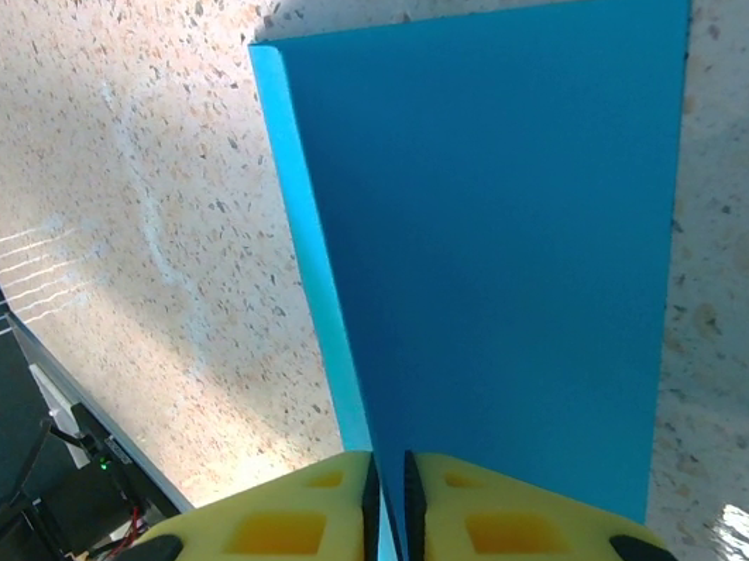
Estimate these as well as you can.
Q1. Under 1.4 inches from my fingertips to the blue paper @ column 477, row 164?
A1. no

